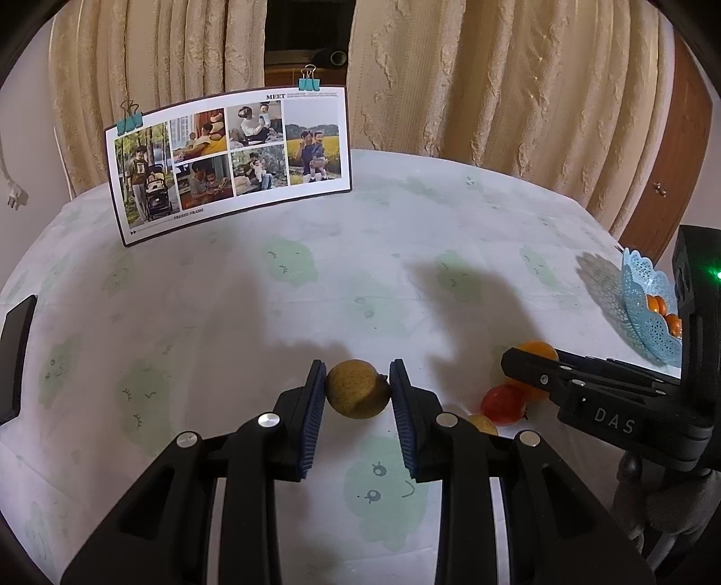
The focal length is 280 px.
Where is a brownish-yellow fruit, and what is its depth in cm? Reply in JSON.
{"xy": [358, 394], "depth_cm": 10.5}
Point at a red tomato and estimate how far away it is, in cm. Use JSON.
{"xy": [504, 403], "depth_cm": 13.7}
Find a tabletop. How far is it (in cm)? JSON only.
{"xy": [315, 292], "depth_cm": 21.3}
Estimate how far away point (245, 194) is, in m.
0.28
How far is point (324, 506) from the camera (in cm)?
11.1
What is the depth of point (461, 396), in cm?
16.2
